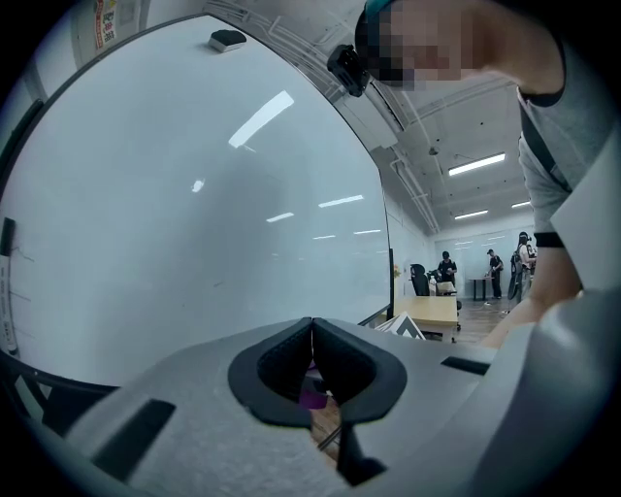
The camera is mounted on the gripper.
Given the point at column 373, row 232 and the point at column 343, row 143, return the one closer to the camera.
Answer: The point at column 343, row 143 is nearer.
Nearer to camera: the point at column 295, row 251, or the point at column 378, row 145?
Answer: the point at column 295, row 251
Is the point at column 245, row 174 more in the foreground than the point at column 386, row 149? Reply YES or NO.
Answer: YES
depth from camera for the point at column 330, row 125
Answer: Depth: 45.3 centimetres.
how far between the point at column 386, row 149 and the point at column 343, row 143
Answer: Somewhere around 268.3 centimetres.
